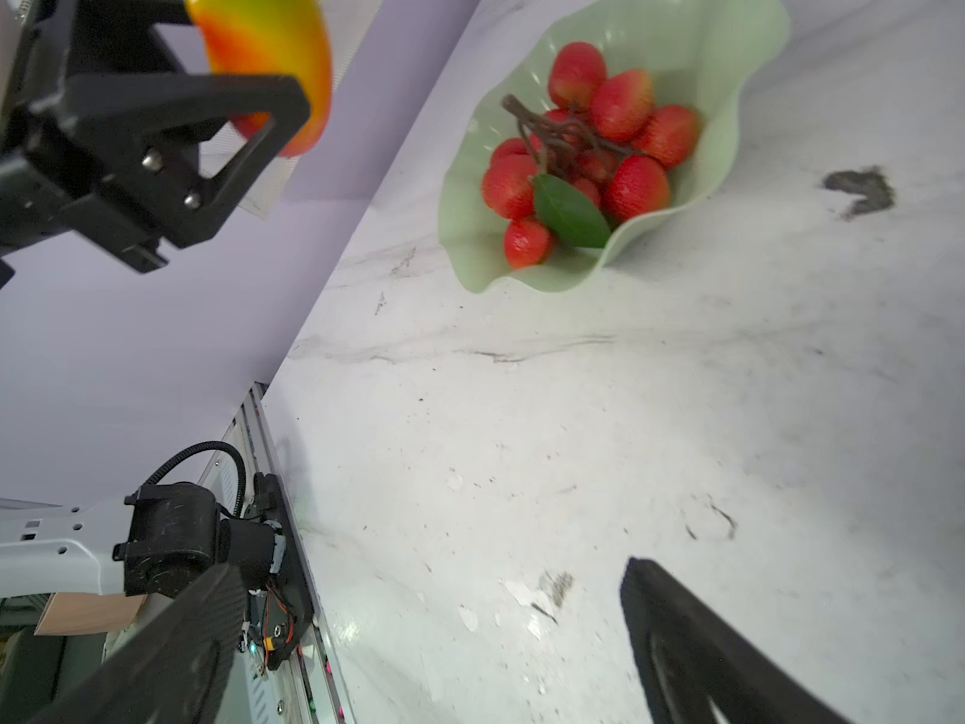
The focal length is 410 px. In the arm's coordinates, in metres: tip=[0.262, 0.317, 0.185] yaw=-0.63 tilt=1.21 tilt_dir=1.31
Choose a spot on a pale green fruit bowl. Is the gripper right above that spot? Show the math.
Pale green fruit bowl: pixel (701, 43)
Going straight down, the gripper lands at: (666, 609)
Gap right in the image ≈ 0.122 m
Gap up in the image ≈ 0.269 m
Image right, in the arm's axes = (cos(yaw), sin(yaw)) = (cos(-0.63), sin(-0.63)) = (0.808, -0.589)
Image up, in the arm's axes = (-sin(yaw), cos(yaw)) = (0.589, 0.808)
Move = gap right × image right + gap up × image up = 0.122 × (0.808, -0.589) + 0.269 × (0.589, 0.808) = (0.257, 0.145) m
Target = tip + move = (0.262, 0.317) + (0.257, 0.145) = (0.519, 0.462) m
Distance to move = √(0.257² + 0.145²) = 0.295 m
Lined up (within 0.02 m)? 0.295 ≥ 0.02, so no
